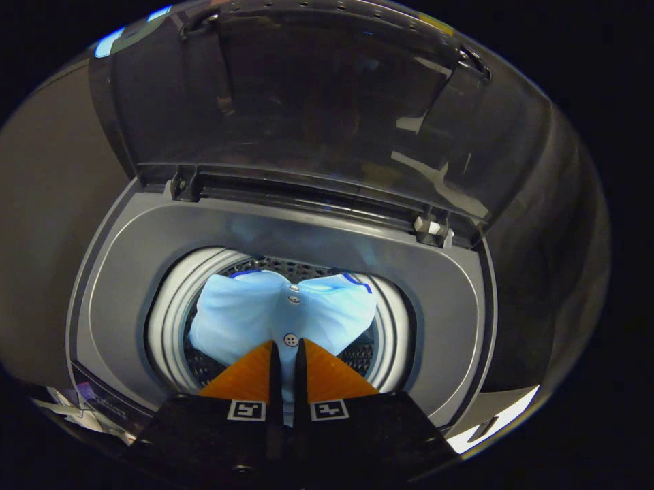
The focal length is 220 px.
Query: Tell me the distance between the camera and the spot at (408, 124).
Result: Around 14.3 cm.
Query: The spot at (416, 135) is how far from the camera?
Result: Around 15.1 cm.
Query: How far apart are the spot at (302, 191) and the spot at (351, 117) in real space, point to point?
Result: Around 10.0 cm.
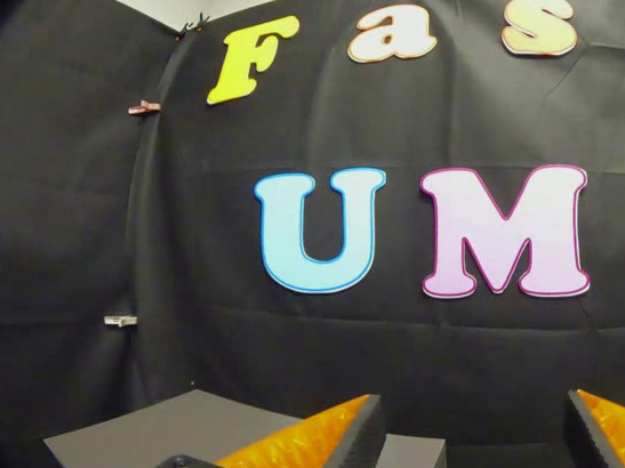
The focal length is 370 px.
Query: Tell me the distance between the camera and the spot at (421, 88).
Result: Around 63.3 cm.
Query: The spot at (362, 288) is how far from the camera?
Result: Around 65.0 cm.
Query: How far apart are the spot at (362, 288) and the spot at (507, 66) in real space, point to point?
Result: Around 55.1 cm.
